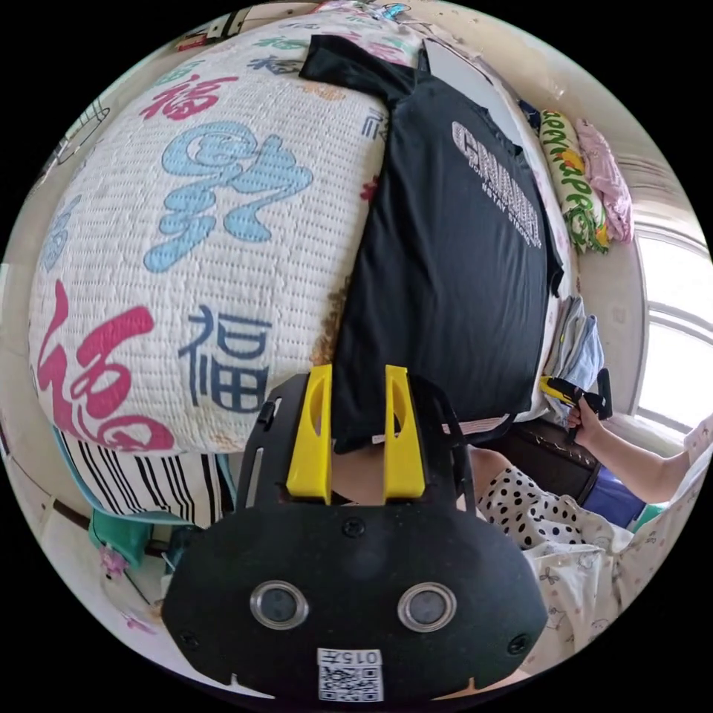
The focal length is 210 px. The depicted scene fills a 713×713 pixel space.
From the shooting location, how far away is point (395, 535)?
4.3 cm

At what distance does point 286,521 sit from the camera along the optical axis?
46 mm

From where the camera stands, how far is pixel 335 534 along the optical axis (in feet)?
0.143
